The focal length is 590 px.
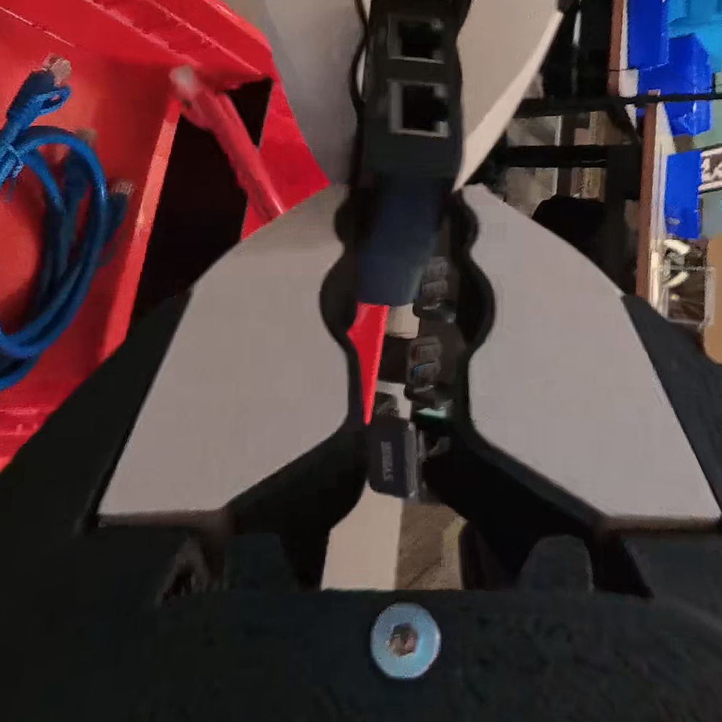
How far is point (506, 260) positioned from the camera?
99 mm

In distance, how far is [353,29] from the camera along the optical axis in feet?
0.402

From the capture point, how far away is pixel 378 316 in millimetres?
448

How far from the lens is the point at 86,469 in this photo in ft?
0.247

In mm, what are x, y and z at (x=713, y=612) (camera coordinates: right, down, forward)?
(33, 22, 59)

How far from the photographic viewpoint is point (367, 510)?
0.694 meters

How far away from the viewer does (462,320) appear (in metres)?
0.106

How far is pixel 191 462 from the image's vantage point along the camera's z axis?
7.5 cm

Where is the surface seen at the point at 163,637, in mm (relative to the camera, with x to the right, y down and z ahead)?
(-16, 22, 58)

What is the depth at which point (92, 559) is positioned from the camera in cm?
6.8

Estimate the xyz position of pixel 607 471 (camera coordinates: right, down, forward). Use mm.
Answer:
(29, 12, 70)

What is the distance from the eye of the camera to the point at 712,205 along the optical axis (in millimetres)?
3276
